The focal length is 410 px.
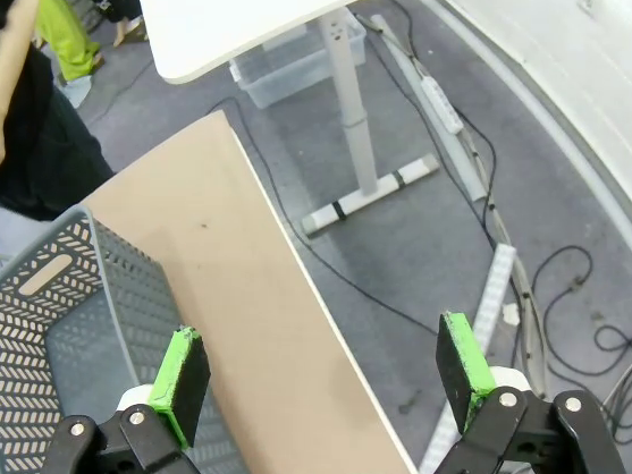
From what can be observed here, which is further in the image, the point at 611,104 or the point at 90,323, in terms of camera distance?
the point at 611,104

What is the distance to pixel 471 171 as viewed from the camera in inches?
56.26

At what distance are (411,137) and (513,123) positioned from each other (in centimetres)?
42.5

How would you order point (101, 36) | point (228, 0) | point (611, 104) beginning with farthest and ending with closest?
point (101, 36) > point (611, 104) > point (228, 0)

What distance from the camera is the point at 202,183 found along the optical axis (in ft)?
1.64

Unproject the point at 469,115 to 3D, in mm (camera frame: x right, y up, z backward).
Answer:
(605, 487, -1511)

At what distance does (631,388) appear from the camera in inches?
39.21

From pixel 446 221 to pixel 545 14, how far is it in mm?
849

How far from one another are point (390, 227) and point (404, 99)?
22.90 inches

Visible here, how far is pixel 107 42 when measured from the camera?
2230 mm

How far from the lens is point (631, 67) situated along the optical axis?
899 mm

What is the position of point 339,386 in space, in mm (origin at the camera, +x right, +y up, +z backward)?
(22, -143, -377)

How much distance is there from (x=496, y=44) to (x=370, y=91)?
2.144 ft

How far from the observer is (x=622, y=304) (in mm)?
1110

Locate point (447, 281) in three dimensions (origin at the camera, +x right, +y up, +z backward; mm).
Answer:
(431, -147, -1299)

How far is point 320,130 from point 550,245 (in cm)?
97.7

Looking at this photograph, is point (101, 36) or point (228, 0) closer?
point (228, 0)

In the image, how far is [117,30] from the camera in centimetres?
218.2

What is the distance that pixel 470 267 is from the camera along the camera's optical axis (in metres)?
1.30

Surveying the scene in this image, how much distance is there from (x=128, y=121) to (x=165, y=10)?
1325mm

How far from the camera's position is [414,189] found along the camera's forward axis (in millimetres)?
1450

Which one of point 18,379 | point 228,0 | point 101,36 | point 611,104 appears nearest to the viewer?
point 18,379

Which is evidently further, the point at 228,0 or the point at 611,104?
the point at 611,104
